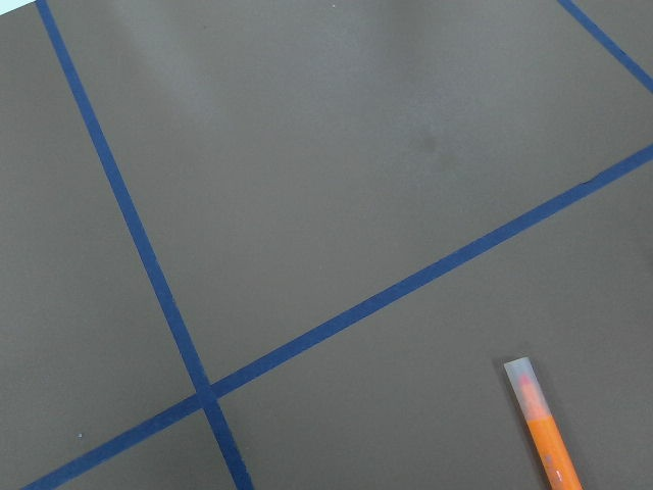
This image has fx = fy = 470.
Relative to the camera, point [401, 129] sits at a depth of 0.367 m.
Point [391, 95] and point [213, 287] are 0.204 m apart.
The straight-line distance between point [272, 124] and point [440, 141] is 0.131 m.
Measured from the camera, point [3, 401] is 0.311 m away.
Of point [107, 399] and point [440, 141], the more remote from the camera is point [440, 141].
